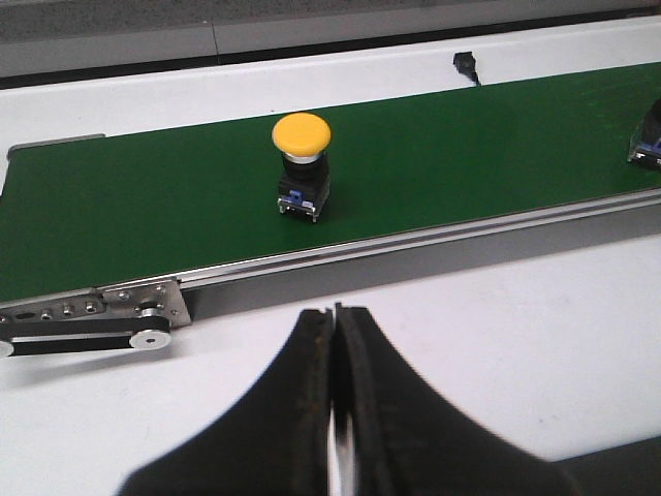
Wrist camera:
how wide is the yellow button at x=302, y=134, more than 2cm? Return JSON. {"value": true}
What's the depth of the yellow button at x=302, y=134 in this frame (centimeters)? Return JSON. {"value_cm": 32.5}
